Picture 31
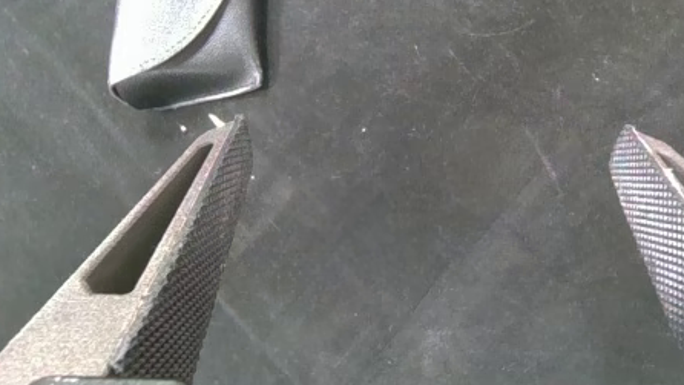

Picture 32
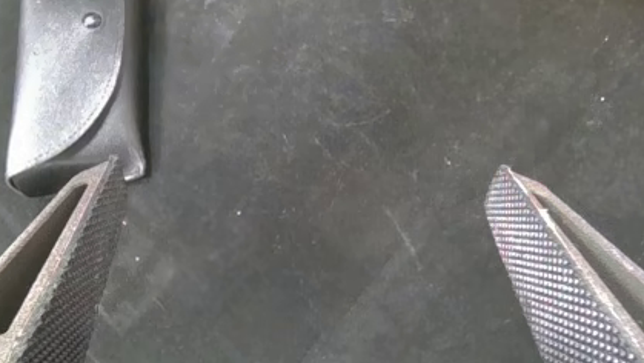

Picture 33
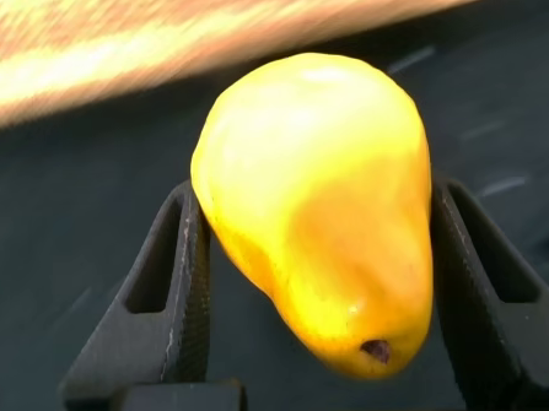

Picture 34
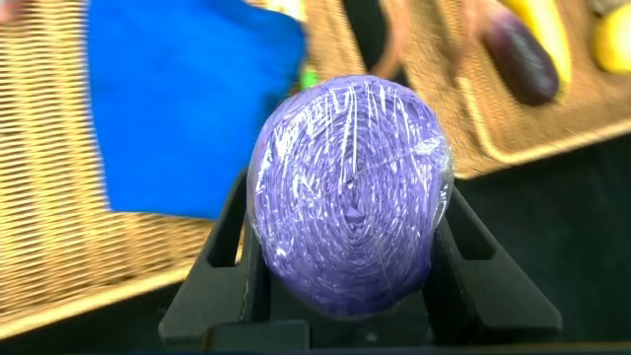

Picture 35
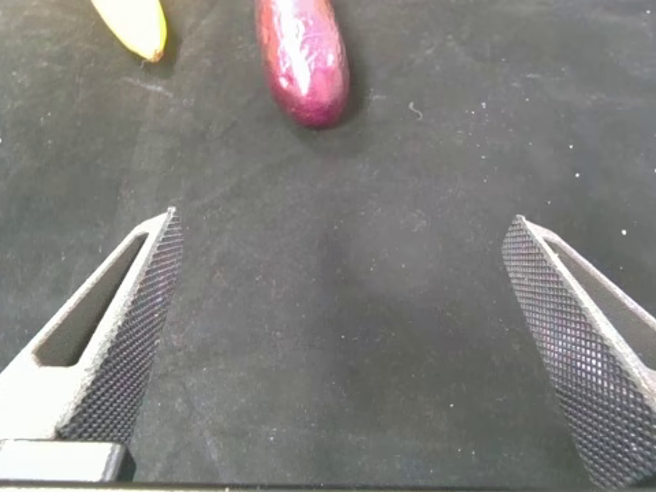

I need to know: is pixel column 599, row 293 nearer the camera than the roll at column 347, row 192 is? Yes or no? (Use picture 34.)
No.
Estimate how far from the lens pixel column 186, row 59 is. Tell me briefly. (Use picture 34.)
The depth is 25.2cm.
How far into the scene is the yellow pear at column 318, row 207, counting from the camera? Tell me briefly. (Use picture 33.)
8.4cm.
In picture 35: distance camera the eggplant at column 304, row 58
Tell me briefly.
Close to 21.5cm.
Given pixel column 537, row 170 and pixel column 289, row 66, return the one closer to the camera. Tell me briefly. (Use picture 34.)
Pixel column 289, row 66 is nearer.
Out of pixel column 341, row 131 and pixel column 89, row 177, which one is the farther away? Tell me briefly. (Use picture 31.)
Pixel column 89, row 177.
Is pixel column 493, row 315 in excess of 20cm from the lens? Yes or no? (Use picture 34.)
No.
